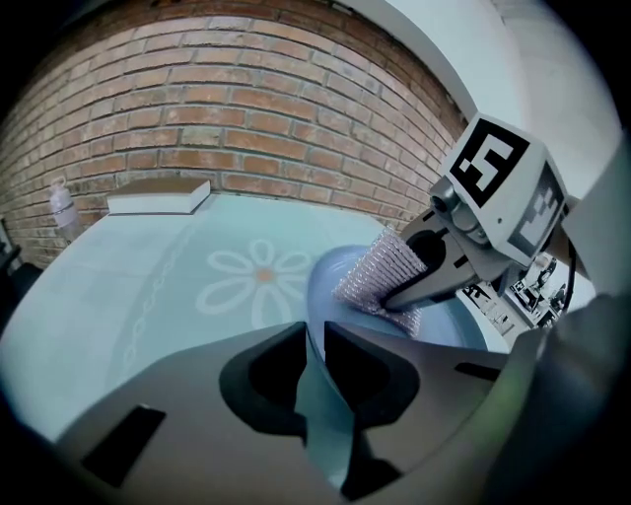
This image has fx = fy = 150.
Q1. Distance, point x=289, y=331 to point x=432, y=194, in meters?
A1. 0.15 m

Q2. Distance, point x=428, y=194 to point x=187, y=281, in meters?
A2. 0.98 m

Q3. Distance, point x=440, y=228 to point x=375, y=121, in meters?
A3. 0.50 m

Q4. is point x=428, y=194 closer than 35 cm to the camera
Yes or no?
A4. No

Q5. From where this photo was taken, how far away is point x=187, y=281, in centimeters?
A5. 13 cm

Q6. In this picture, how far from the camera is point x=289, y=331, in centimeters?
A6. 8 cm

